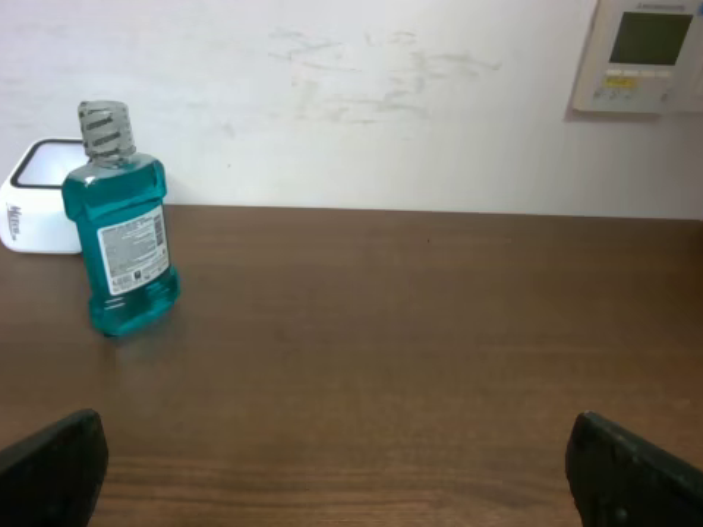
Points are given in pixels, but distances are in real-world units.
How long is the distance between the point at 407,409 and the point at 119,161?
26.9cm

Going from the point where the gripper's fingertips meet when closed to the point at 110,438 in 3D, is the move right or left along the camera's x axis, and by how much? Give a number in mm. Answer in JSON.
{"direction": "left", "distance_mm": 148}

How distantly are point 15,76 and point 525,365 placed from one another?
620mm

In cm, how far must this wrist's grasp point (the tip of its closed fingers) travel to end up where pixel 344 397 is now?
25.2

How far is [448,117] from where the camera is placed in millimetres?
584

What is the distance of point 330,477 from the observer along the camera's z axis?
0.924ft

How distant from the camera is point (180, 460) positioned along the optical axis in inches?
11.14

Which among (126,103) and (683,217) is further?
(683,217)

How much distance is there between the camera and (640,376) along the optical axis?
0.383m

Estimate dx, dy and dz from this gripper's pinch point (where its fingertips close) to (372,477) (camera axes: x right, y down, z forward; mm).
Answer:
(16, 94, 189)

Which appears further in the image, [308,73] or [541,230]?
[541,230]

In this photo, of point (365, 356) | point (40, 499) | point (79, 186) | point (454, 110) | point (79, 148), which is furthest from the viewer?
point (454, 110)

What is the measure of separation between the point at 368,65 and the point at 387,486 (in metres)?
0.449

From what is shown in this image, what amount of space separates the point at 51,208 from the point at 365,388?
358mm

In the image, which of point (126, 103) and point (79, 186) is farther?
point (126, 103)

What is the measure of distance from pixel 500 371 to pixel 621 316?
16.5 cm

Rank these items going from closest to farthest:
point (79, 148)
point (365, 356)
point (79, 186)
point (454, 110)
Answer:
point (79, 186) → point (365, 356) → point (79, 148) → point (454, 110)

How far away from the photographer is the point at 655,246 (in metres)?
0.599

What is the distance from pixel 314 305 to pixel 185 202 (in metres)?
0.284

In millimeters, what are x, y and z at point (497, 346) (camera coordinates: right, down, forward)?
(122, 70, 404)

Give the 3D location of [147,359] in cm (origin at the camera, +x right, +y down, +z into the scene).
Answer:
(-15.6, 7.3, 35.7)

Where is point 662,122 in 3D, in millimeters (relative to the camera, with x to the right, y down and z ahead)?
(390, -177, 604)

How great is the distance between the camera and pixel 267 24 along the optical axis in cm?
51.9

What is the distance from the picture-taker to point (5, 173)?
1.900 ft

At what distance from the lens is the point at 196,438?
0.977 feet

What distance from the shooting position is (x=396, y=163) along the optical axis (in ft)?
1.999

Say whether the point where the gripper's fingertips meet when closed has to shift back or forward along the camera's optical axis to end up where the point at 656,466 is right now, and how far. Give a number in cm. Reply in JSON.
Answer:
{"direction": "back", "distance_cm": 2.3}
